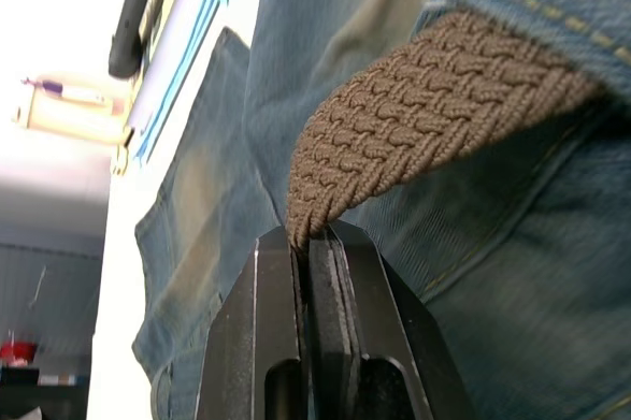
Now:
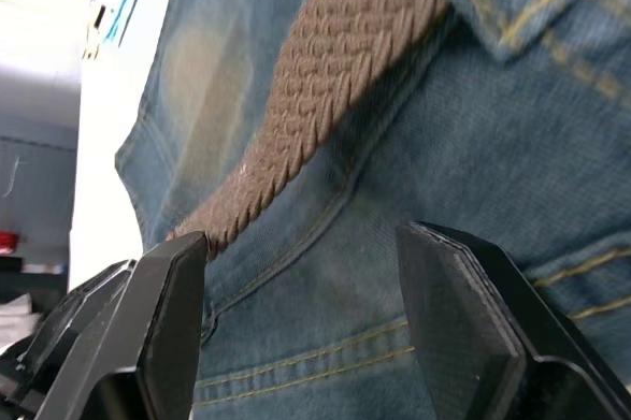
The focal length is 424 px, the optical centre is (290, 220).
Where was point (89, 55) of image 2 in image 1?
[119, 171]
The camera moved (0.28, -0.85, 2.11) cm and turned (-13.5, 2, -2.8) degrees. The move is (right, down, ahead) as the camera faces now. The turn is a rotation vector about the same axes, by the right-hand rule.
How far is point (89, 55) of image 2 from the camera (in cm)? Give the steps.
Match in image 1: (119, 171)
Lens distortion: small
With the camera's turn undone = (119, 171) rotated by (13.5, -2, 2.8) degrees = (96, 54)
Disparity in x = 96 - 89 = 7 px, too small to triangulate
Estimated depth: about 77.5 cm
